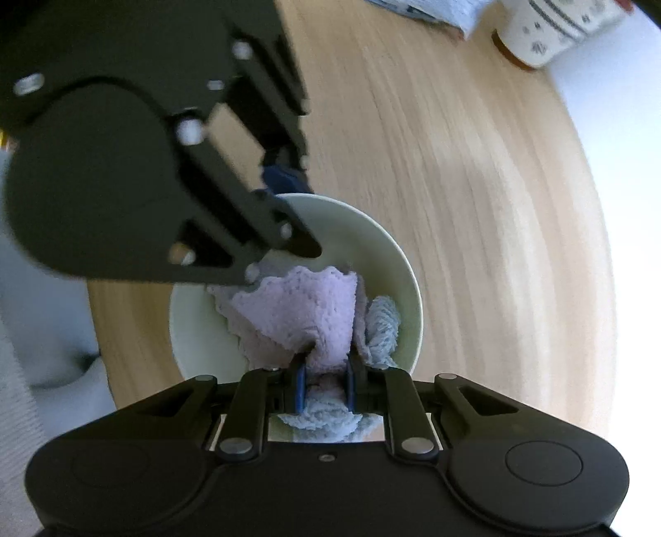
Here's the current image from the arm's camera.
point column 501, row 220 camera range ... 8 inches
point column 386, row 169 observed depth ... 7 inches
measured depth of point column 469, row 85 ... 8 inches
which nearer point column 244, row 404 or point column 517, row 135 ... Point column 244, row 404
